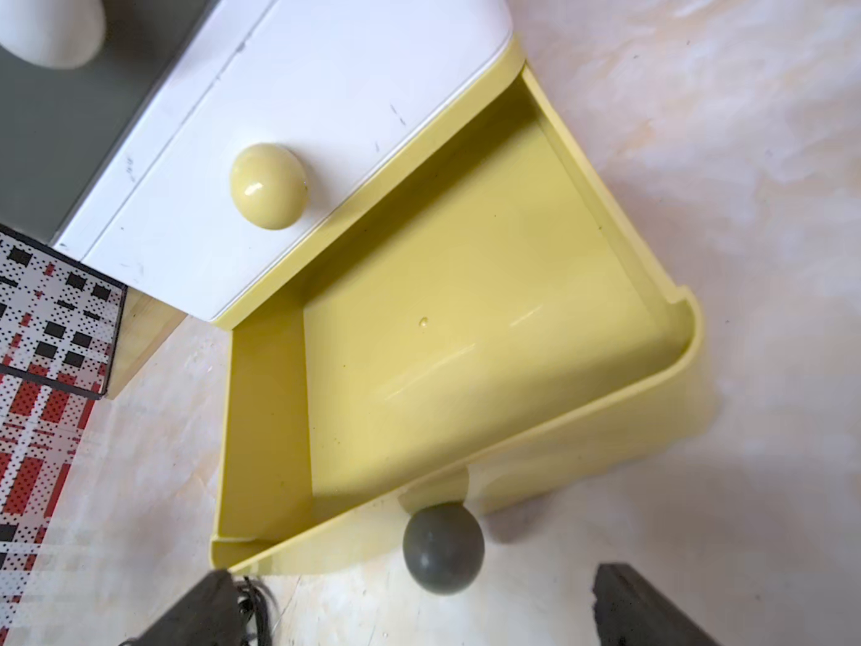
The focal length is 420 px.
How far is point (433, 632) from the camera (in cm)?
17.2
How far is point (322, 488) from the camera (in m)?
0.231
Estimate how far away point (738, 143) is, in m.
0.161
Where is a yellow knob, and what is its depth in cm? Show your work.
Location: (267, 178)
Edges: (230, 186), (306, 186)
Span in the image = 306 - 230 = 76 px
True span: about 2.8 cm
Distance = focal length * true span / span in the image = 420 * 2.8 / 76 = 15.5 cm
